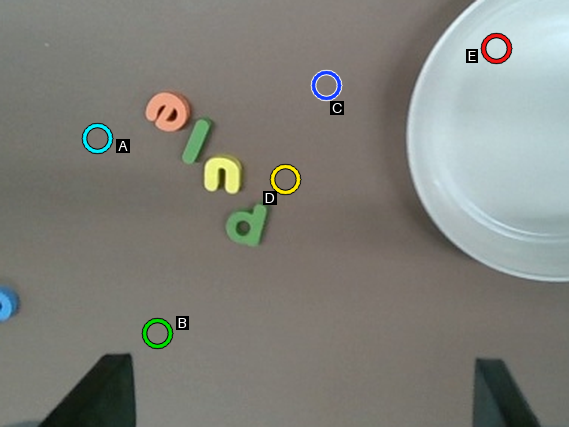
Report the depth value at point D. Its depth is about 39.2 centimeters.
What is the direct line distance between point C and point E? Approximately 10.7 centimeters.
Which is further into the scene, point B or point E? Point B is deeper.
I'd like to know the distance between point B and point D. About 16.2 centimeters apart.
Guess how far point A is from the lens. The depth is 40.2 centimeters.
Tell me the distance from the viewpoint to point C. Roughly 36.2 centimeters.
